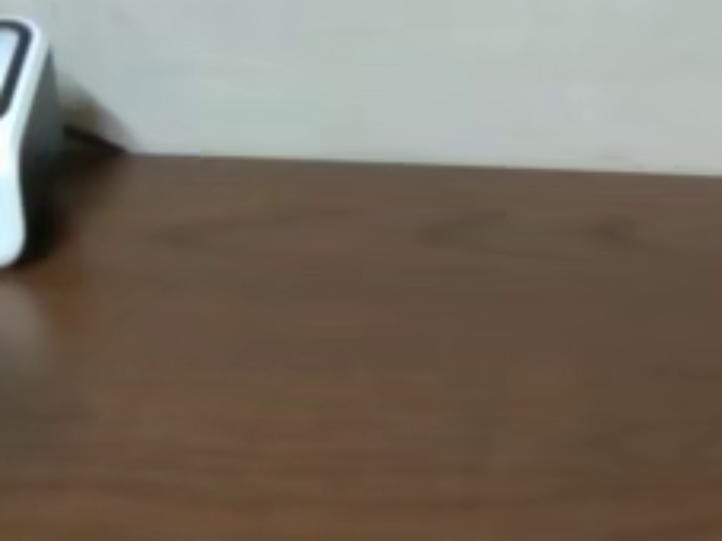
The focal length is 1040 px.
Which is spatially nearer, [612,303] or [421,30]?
[612,303]

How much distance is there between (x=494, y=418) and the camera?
39.7 cm

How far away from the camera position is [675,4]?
548 mm

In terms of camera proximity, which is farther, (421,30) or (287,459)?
(421,30)

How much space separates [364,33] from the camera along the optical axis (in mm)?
576

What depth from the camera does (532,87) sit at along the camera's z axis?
578 mm

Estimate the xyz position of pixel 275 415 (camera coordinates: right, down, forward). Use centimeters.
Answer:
(-3.2, 5.6, 40.3)

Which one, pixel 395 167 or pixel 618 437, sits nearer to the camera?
pixel 618 437

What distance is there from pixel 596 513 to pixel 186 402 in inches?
6.47

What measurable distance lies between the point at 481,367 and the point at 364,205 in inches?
6.47

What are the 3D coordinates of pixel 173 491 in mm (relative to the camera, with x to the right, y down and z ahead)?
(-64, 77, 366)

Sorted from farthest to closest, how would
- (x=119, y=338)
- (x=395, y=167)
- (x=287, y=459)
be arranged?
(x=395, y=167)
(x=119, y=338)
(x=287, y=459)

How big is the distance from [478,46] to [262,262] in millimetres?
175

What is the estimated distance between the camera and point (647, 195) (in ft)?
1.882

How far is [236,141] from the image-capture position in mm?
615

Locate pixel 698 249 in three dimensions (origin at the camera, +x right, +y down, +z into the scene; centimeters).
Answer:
(17.5, -1.1, 51.9)

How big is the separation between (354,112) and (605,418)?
0.269m

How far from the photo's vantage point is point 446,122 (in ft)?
1.951

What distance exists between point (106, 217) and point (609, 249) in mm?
258

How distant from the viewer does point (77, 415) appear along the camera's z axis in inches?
16.00

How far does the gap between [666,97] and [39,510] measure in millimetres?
395

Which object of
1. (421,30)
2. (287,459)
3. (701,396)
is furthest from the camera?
(421,30)

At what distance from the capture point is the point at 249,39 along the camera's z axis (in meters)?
0.584
